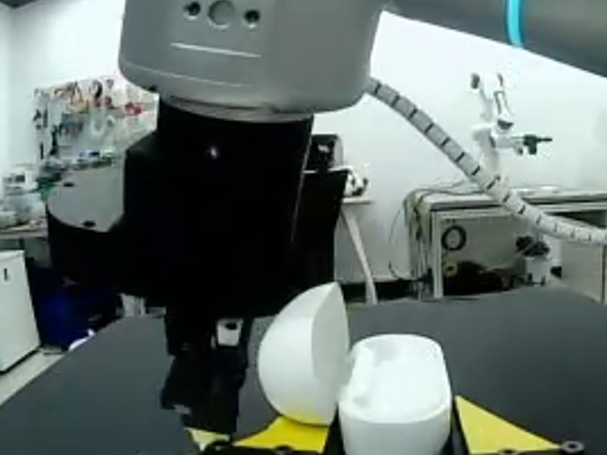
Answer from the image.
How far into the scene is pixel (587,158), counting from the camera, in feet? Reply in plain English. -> 9 feet from the camera.
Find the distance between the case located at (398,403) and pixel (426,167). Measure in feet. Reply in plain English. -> Close to 10 feet.
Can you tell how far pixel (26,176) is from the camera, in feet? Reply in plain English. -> Estimated at 11 feet.
